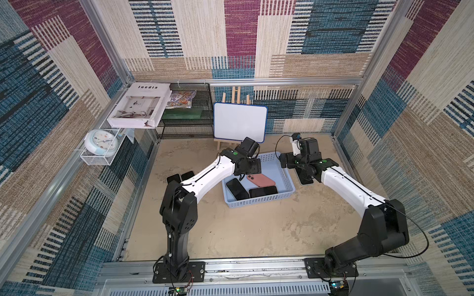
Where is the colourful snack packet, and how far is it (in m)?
(180, 99), 0.864 m
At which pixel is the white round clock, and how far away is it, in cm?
(103, 143), 67.7 cm
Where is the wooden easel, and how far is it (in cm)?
(219, 141), 110.5 cm
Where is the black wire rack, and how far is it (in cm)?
(195, 121), 117.1 cm
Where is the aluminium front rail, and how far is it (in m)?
(375, 276), 0.733 m
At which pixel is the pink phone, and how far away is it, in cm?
(260, 180), 100.3 cm
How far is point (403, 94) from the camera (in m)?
0.747
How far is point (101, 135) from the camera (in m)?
0.689
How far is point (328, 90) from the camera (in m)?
1.038
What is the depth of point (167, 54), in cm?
85.7
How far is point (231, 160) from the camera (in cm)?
60.8
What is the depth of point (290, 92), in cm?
103.9
